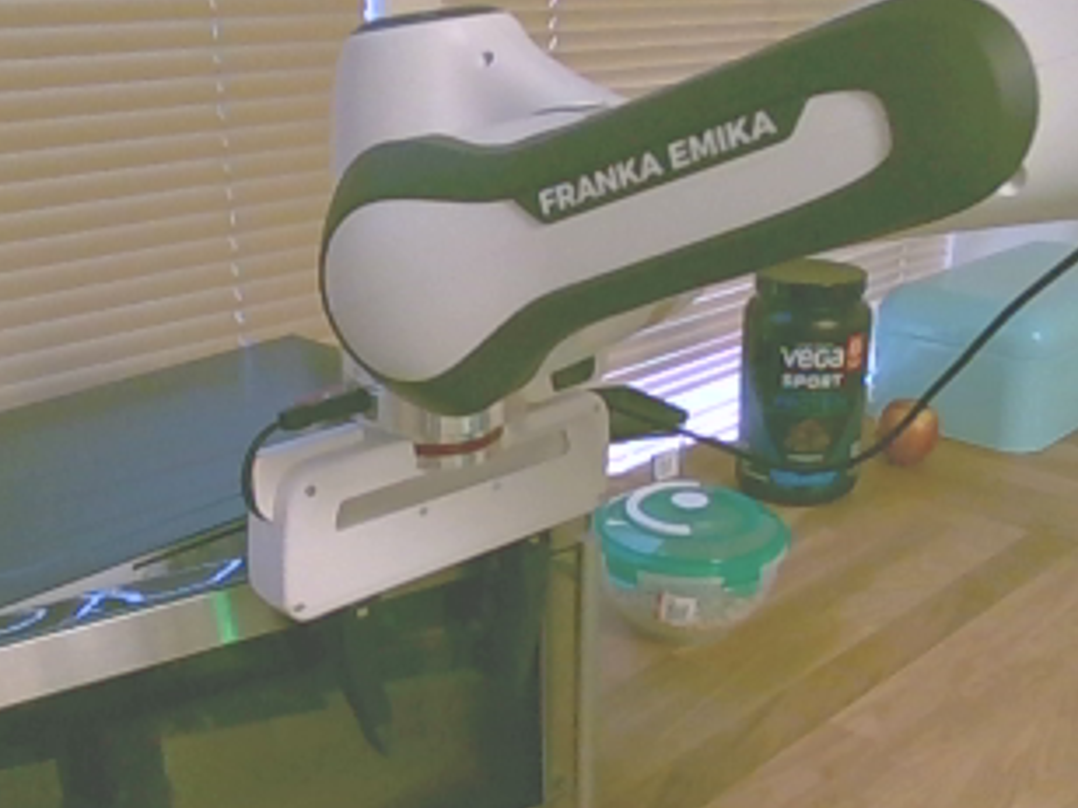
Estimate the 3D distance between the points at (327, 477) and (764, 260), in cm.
25.8
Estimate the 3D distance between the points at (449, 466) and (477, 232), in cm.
21.6
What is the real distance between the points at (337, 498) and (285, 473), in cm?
2.8
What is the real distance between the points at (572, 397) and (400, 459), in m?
0.099
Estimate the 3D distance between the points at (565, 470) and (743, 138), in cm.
32.0
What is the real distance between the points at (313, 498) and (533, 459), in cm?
13.1
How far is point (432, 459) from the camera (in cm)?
65.2
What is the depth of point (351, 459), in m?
0.629
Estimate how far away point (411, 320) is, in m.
0.485
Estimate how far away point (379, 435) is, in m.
0.642
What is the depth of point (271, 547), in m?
0.630
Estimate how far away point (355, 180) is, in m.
0.501
